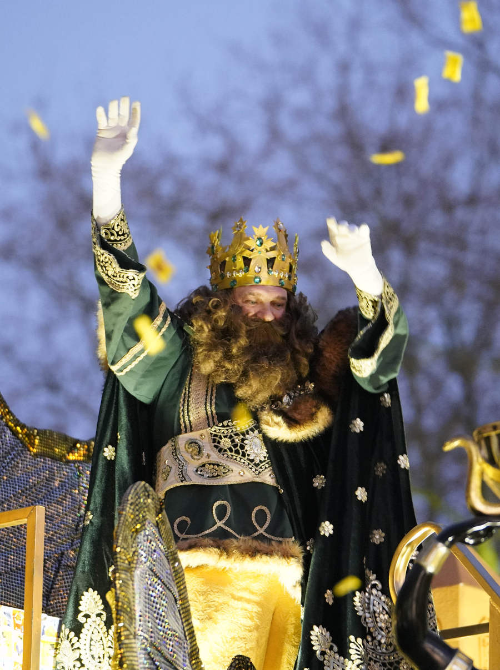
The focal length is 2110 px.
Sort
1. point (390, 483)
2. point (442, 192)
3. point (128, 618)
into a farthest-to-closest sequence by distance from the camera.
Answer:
point (442, 192) > point (390, 483) > point (128, 618)

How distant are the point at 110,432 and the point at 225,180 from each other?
690 centimetres

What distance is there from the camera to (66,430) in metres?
12.4

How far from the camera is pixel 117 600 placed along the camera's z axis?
3.01 metres

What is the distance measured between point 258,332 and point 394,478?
2.25ft

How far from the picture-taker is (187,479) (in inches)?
228

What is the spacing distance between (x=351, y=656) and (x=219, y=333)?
1.18 metres

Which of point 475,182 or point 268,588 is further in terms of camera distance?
point 475,182

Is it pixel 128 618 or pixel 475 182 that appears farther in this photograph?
pixel 475 182

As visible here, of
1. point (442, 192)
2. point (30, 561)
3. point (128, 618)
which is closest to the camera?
point (128, 618)

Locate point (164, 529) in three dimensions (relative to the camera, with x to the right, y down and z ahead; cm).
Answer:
(-14, 31, 339)

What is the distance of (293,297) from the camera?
22.1 feet

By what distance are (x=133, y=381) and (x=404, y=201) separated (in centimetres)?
708

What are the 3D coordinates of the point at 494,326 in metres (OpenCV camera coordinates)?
(1.49, -0.05, 12.87)

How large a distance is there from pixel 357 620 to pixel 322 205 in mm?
7554

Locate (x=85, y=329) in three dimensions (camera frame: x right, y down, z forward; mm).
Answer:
(-989, -33, 12711)

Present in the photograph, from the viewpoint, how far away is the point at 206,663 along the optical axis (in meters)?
5.28

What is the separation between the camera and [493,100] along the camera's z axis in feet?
43.7

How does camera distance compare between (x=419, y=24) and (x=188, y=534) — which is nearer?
(x=188, y=534)

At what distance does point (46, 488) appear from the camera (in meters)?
6.63

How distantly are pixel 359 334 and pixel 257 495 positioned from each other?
544 millimetres

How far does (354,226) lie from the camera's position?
5914mm

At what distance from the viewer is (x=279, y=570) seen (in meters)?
5.58
